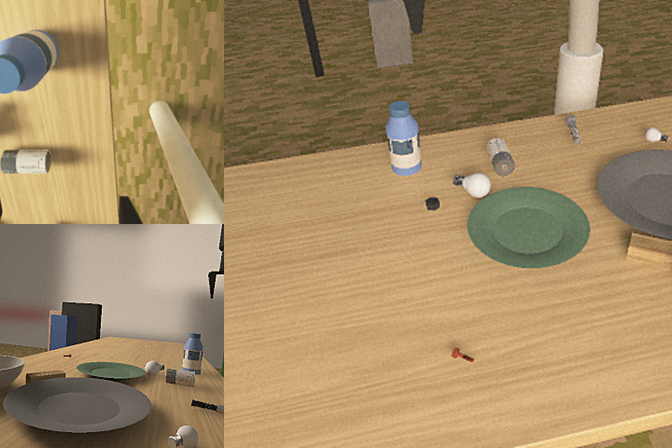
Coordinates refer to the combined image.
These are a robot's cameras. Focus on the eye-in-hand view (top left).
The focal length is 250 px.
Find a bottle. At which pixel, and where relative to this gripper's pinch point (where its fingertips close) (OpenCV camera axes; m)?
[20, 61], offset (-0.051, -0.090, 0.080)

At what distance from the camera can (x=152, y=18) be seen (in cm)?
98.2

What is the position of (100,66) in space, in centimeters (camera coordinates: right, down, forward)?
(-1.4, -5.6, 30.8)

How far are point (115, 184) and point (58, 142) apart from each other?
11.1 centimetres

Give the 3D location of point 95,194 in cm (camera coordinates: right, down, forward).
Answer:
(-2.6, 13.1, 39.1)

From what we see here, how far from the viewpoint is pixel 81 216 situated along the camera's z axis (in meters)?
0.409

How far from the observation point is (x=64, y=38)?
293 mm

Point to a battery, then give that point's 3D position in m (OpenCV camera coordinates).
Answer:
(25, 162), at (-0.116, 0.067, 0.328)

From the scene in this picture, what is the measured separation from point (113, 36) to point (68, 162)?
2.466 ft

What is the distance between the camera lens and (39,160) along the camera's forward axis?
0.329 m

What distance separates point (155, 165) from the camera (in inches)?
50.00

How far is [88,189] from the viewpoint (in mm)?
386

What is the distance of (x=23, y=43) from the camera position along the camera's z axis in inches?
8.53

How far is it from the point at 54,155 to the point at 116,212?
5.64 inches

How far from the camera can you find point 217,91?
3.637 feet

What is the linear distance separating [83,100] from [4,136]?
5.07 inches
